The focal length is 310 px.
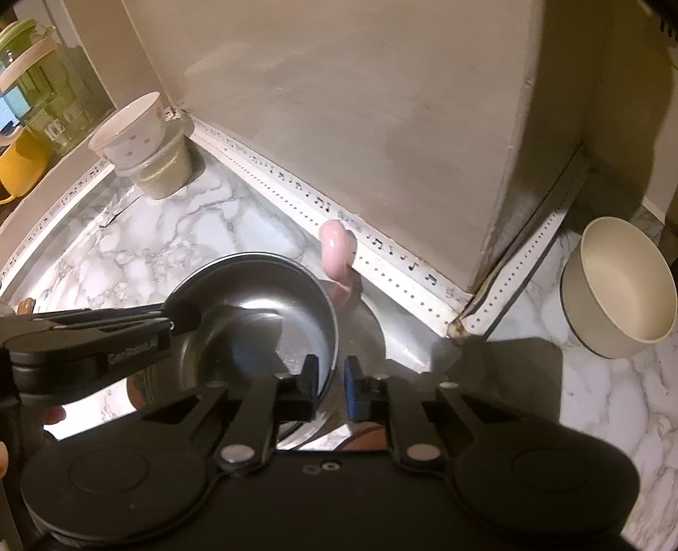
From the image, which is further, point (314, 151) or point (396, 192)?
point (314, 151)

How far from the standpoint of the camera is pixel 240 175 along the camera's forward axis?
0.907 feet

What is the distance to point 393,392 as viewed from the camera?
0.292 ft

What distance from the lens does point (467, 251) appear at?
0.451ft

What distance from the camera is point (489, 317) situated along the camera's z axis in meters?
0.169

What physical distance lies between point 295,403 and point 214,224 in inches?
11.15

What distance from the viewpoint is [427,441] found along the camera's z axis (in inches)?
2.37

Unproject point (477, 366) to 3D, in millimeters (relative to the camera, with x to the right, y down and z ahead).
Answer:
(104, 57, 208)

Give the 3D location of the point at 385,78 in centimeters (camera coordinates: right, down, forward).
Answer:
(1.9, -7.8, 9.9)

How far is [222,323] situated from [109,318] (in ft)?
0.261

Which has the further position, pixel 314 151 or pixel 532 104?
pixel 314 151

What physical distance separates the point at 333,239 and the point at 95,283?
33.1 cm

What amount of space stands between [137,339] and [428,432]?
12.1cm

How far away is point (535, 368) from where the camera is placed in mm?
197

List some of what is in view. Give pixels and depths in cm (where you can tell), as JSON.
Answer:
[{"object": "steel bowl", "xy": [254, 314], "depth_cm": 19.6}, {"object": "yellow mug", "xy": [17, 170]}, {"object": "cream bowl", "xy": [619, 288]}, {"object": "flat metal plate", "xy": [369, 331], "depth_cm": 23.6}, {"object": "pink curved handle", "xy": [335, 250], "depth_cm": 19.3}]

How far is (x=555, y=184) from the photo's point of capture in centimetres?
19.0

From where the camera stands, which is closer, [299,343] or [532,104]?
[532,104]

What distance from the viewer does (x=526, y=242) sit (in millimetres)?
185
